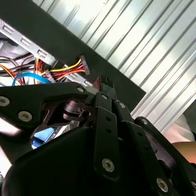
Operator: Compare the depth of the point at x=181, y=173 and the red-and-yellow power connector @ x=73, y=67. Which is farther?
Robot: the red-and-yellow power connector @ x=73, y=67
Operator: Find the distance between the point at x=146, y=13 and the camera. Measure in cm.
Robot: 37.1 cm
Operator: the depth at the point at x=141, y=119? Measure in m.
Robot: 0.126 m
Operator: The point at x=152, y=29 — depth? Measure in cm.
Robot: 38.9 cm
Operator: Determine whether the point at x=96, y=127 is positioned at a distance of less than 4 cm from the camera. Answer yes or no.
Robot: no
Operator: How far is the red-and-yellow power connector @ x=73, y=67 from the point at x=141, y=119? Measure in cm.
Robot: 11.0 cm
